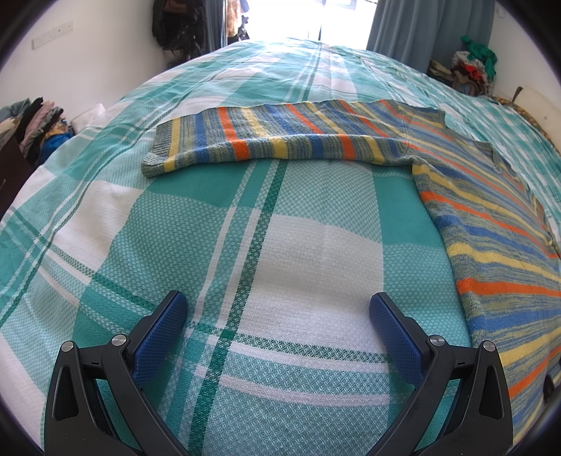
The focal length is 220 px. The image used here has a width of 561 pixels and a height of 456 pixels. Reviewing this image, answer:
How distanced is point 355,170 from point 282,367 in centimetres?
15.1

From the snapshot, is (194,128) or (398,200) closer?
(398,200)

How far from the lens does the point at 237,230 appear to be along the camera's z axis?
120 millimetres

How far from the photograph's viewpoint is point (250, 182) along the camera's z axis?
14.6cm

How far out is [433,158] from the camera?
17.7 centimetres

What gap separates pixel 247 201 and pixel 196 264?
5.1cm

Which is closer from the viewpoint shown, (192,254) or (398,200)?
(192,254)

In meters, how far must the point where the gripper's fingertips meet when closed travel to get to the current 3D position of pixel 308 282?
0.035

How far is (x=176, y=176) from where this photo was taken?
0.484ft

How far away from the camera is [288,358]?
0.270 feet

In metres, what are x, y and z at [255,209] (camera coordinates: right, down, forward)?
(-0.013, -0.013, 0.131)

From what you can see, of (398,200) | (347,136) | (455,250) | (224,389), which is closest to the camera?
(224,389)

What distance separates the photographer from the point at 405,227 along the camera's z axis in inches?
5.13

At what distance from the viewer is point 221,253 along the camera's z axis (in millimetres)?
112

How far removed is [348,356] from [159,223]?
129 mm

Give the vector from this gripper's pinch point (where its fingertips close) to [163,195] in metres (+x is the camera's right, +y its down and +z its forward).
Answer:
(-0.080, -0.061, 0.006)

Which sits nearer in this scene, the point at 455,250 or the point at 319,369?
the point at 319,369

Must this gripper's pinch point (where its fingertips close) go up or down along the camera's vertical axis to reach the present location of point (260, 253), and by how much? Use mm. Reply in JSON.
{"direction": "up", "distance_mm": 23}

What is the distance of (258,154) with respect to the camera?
6.20 inches

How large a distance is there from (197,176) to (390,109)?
0.280 m

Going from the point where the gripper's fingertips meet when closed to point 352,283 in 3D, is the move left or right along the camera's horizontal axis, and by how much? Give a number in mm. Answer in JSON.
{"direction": "right", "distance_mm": 38}

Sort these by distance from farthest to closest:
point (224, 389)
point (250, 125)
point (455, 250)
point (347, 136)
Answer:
point (250, 125) → point (347, 136) → point (455, 250) → point (224, 389)

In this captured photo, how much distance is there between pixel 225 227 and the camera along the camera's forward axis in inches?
4.78

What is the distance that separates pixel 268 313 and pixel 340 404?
0.180 feet

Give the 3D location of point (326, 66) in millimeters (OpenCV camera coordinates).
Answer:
(122, -405, 408)

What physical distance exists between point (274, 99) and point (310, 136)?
12.4cm

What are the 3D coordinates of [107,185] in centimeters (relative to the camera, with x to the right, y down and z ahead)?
(-14.7, -4.0, 14.2)
